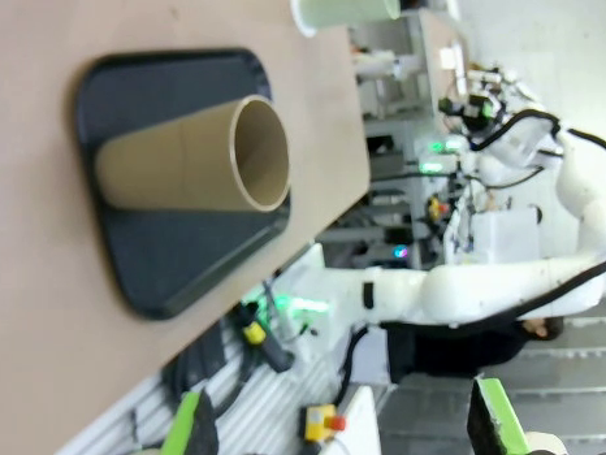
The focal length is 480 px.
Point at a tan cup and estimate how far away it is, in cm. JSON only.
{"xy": [217, 157], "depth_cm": 31.6}
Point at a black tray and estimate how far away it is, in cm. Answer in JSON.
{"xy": [171, 258], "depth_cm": 48.0}
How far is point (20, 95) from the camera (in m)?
0.320
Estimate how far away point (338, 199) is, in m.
0.887
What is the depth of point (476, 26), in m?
4.582
